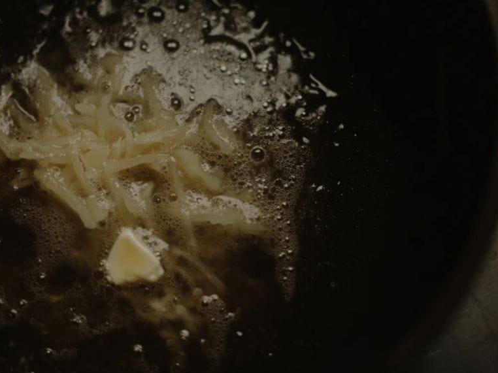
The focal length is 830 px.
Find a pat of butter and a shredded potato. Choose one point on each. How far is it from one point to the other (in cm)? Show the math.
Pat of butter: at (132, 260), depth ≈ 27.2 cm
Shredded potato: at (103, 144), depth ≈ 27.9 cm
Offset in the image plane ≈ 4.0 cm
Depth offset = 27.9 - 27.2 = 0.7 cm
Distance = √(offset in the image plane² + depth offset²) = √(4.0² + 0.7²) = 4.1 cm
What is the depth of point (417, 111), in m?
0.267
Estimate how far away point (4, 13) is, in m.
0.294
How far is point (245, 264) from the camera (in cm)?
27.3
